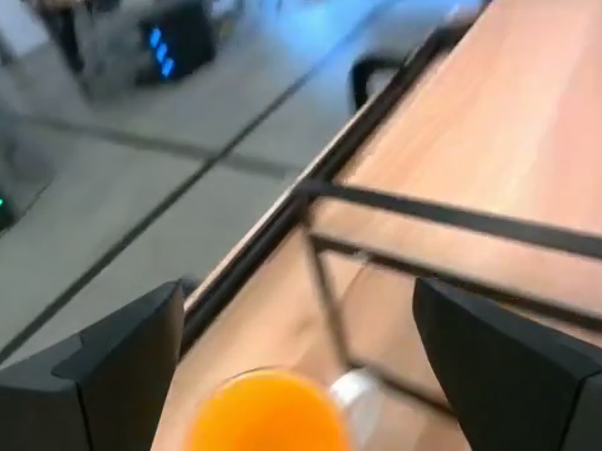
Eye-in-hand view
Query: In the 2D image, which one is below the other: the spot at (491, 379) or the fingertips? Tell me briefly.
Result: The spot at (491, 379) appears below the fingertips in the 2D image.
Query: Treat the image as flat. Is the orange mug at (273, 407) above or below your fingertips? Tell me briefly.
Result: In the image, the orange mug at (273, 407) is below the fingertips.
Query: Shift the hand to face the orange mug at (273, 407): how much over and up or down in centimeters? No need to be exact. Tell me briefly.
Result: The move is 0 cm left and 11 cm down.
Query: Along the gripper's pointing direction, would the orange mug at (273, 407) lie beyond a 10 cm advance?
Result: no
